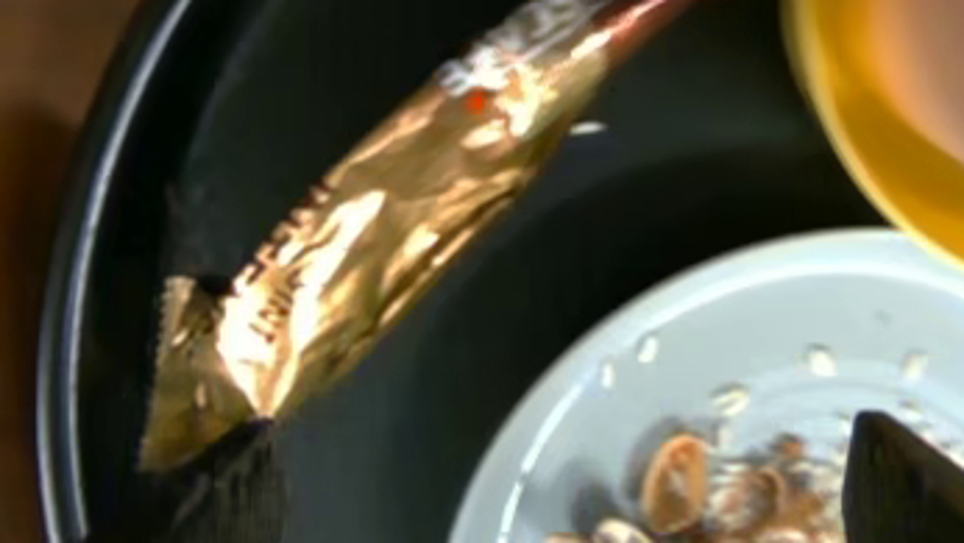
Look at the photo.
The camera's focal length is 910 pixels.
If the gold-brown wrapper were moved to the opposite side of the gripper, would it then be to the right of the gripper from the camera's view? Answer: yes
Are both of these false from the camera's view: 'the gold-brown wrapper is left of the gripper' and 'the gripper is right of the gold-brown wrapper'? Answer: no
